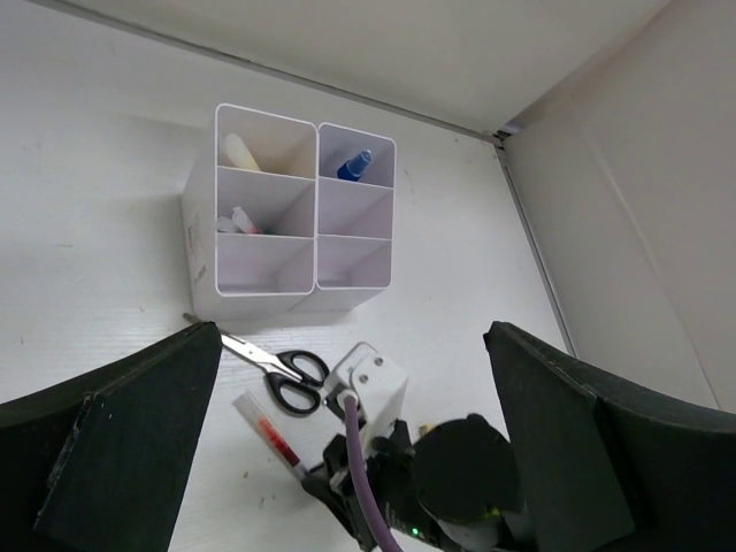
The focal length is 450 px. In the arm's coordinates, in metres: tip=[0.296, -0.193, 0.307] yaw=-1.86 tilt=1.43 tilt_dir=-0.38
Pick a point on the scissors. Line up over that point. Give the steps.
Scissors: at (282, 374)
Going straight down, the gripper lands at: (164, 453)
Error right in the image ≈ 0.093 m
Error up in the image ≈ 0.082 m
Image right, in the arm's axes = (cos(yaw), sin(yaw)) = (cos(-1.86), sin(-1.86)) = (-0.285, -0.958)
Image up, in the arm's axes = (-sin(yaw), cos(yaw)) = (0.958, -0.285)
Move = error right × image right + error up × image up = 0.093 × (-0.285, -0.958) + 0.082 × (0.958, -0.285) = (0.052, -0.112) m
Target = tip + move = (0.296, -0.193) + (0.052, -0.112) = (0.348, -0.305) m
Length of the move = √(0.052² + (-0.112)²) = 0.123 m
Lined up before the move (within 0.02 m)? 0.123 ≥ 0.02, so no
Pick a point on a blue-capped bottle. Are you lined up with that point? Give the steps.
Blue-capped bottle: at (351, 171)
Going straight down, the gripper lands at: (164, 453)
Error right in the image ≈ 0.103 m
Error up in the image ≈ 0.265 m
Image right, in the arm's axes = (cos(yaw), sin(yaw)) = (cos(-1.86), sin(-1.86)) = (-0.285, -0.958)
Image up, in the arm's axes = (-sin(yaw), cos(yaw)) = (0.958, -0.285)
Move = error right × image right + error up × image up = 0.103 × (-0.285, -0.958) + 0.265 × (0.958, -0.285) = (0.225, -0.174) m
Target = tip + move = (0.296, -0.193) + (0.225, -0.174) = (0.521, -0.367) m
Length of the move = √(0.225² + (-0.174)²) = 0.284 m
Lined up (within 0.02 m)? 0.284 ≥ 0.02, so no
